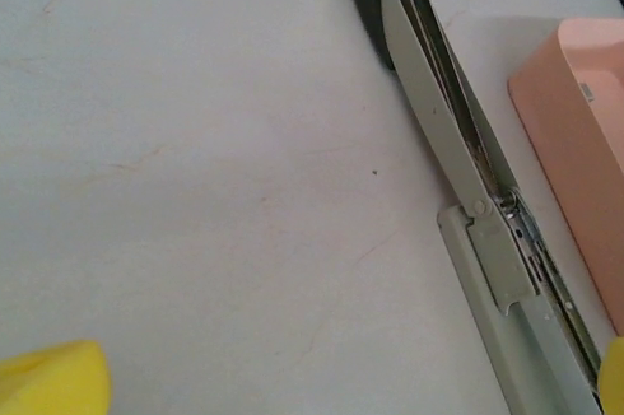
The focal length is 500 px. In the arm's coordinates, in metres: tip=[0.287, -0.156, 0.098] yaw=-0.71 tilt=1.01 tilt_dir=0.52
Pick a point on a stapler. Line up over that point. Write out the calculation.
Stapler: at (447, 129)
Where the gripper would land: (232, 394)
Gap right in the picture: about 0.077 m
Gap up in the picture: about 0.106 m
Picture right, in the arm's axes = (cos(yaw), sin(yaw)) = (cos(-0.71), sin(-0.71)) = (0.758, -0.652)
Picture up, in the arm's axes = (-sin(yaw), cos(yaw)) = (0.652, 0.758)
Move = gap right * picture right + gap up * picture up = 0.077 * (0.758, -0.652) + 0.106 * (0.652, 0.758) = (0.127, 0.030) m
Goal = tip + move = (0.287, -0.156) + (0.127, 0.030) = (0.414, -0.126) m
Length of the move = sqrt(0.127^2 + 0.030^2) = 0.130 m
Lined up to begin with (within 0.02 m)? 0.130 >= 0.02, so no
